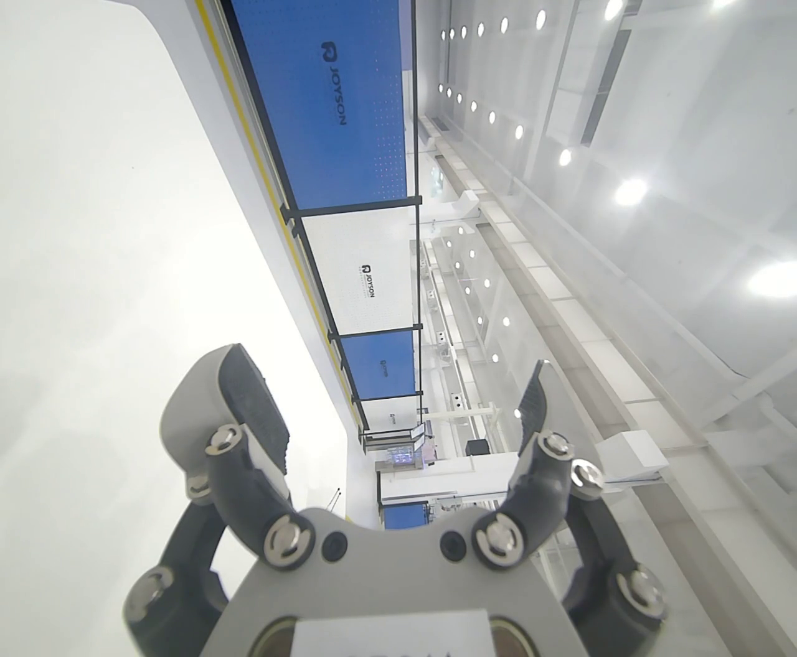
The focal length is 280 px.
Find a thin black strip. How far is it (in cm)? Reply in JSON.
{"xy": [408, 201], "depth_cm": 208.3}
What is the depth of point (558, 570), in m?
3.645
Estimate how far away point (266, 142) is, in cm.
183.8
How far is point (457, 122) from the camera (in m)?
6.261
